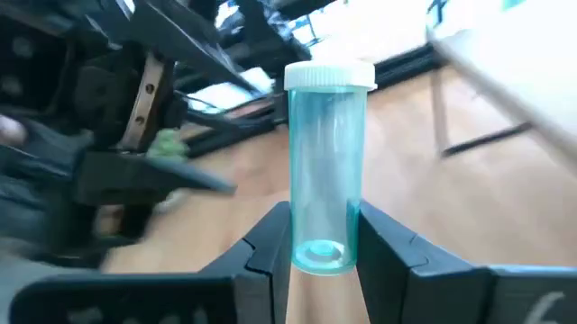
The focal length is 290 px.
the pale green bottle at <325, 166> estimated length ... 0.065 m
